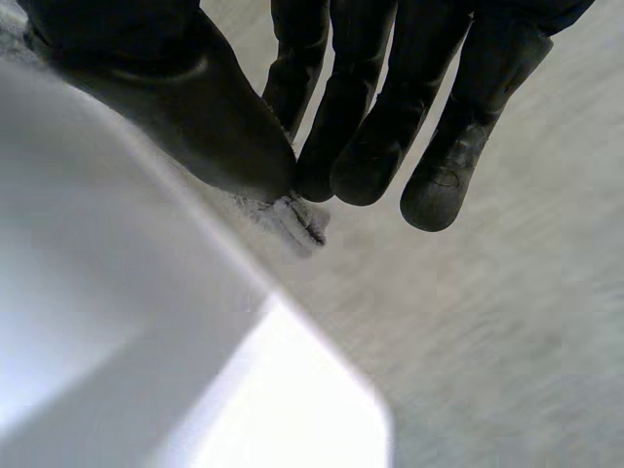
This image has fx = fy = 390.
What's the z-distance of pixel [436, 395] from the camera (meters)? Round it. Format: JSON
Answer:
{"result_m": 0.63}
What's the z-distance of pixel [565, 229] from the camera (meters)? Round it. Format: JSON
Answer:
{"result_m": 0.54}
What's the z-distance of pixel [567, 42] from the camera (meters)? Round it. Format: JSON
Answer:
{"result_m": 0.50}
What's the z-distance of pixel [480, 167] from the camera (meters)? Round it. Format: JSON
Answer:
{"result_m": 0.55}
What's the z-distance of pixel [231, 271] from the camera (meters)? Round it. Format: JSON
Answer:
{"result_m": 0.60}
